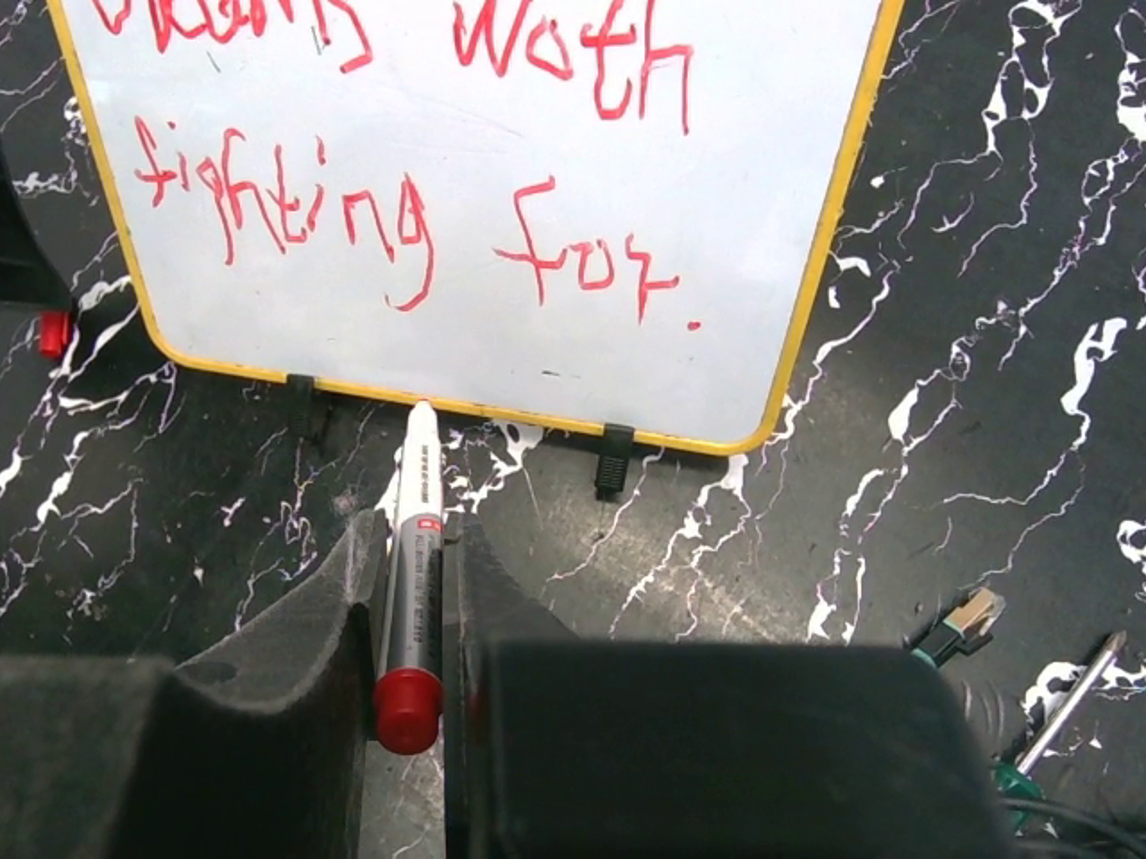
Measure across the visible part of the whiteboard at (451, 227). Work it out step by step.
True size: about 29.7 cm
Endpoints: (119, 227), (833, 227)
Apparent size = 833 - 119 = 714 px
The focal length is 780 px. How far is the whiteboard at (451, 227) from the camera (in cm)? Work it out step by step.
Depth = focal length * true size / apparent size = 780 * 29.7 / 714 = 32.4 cm
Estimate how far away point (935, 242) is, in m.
0.370
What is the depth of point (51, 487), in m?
0.414
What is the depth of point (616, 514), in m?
0.360
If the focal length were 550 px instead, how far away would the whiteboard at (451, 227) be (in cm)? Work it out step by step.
Depth = focal length * true size / apparent size = 550 * 29.7 / 714 = 22.9 cm
